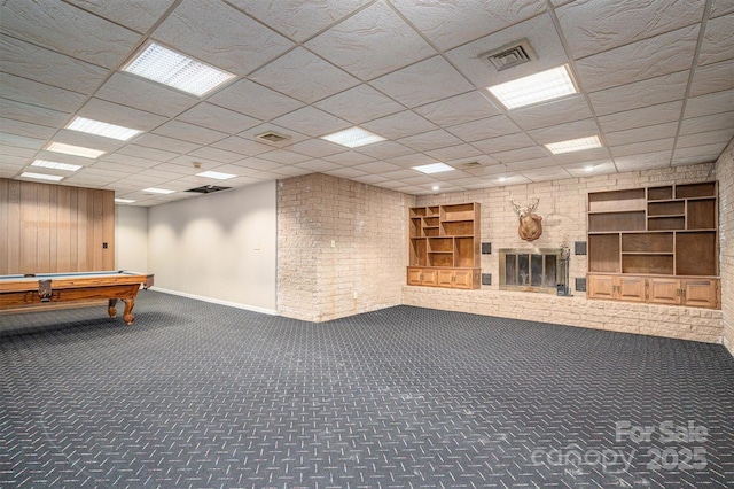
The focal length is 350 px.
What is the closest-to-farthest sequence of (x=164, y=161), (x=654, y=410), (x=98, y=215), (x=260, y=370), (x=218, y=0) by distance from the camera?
(x=218, y=0) → (x=654, y=410) → (x=260, y=370) → (x=164, y=161) → (x=98, y=215)

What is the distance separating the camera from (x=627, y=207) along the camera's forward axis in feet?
21.0

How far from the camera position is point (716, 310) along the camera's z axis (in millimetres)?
5230

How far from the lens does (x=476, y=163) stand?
18.7ft

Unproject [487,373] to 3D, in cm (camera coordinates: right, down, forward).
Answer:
(132, 141, 384)

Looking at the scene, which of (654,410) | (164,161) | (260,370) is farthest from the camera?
(164,161)

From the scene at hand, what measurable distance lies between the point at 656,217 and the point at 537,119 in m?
3.90

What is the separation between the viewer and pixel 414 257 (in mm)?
9102

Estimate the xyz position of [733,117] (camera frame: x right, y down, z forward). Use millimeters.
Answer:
(3853, -1333, 3695)

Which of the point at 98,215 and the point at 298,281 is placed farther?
the point at 98,215

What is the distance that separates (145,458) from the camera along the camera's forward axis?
226 cm

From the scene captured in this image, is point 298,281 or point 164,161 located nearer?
point 164,161

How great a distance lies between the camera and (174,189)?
8383 millimetres

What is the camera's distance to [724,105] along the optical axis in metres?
3.37

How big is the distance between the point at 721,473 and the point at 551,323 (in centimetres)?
460

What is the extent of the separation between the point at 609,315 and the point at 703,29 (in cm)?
501

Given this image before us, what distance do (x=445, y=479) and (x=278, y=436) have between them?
1.19 meters

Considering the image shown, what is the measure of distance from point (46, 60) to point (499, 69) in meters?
3.45

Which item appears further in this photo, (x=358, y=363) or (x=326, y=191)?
(x=326, y=191)

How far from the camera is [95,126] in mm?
4156

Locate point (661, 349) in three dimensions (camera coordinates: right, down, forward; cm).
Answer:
(405, 144, 483)

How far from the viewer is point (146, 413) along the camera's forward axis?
113 inches

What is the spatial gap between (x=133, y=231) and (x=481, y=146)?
11356mm
